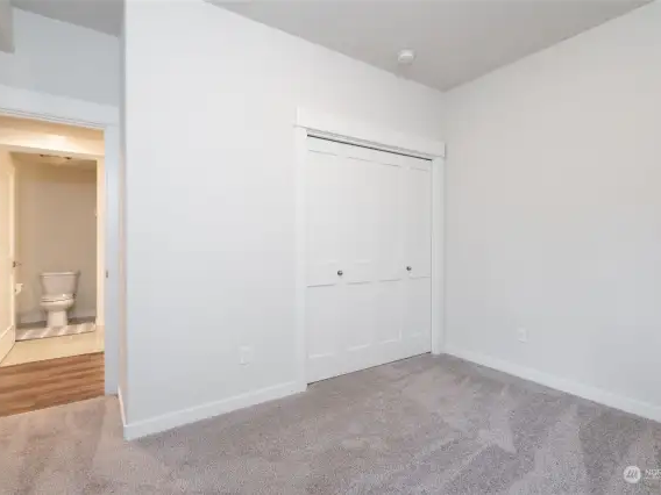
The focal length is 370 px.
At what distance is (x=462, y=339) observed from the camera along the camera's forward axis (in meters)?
3.47

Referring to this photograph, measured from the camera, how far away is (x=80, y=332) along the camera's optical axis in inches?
183

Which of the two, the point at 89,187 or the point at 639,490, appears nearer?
the point at 639,490

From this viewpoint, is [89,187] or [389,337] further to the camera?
[89,187]

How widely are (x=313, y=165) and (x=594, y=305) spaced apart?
7.34 feet

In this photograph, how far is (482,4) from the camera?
2271mm

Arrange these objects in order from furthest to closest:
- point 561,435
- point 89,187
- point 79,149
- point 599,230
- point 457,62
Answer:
point 89,187, point 79,149, point 457,62, point 599,230, point 561,435

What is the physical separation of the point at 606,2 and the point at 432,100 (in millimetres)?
1454

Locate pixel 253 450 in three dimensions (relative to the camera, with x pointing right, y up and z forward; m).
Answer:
(-0.40, -1.06, 1.95)

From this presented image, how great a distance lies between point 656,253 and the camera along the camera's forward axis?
2244 mm

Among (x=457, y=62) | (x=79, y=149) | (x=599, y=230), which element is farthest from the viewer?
(x=79, y=149)

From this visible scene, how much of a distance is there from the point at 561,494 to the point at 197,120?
2.69m

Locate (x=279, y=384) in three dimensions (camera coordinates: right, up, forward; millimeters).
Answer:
(-355, -967, 2629)

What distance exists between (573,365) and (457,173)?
185cm

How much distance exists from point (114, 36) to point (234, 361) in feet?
8.02

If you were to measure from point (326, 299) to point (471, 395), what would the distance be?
1264 mm

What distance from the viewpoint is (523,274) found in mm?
2974

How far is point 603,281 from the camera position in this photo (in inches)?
98.4

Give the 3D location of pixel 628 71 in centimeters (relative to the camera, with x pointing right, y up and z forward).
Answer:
(194, 114, 236)

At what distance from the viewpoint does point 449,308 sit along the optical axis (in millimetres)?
3589

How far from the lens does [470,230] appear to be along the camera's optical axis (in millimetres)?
3383

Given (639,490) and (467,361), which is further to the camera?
(467,361)

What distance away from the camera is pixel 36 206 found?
532 centimetres
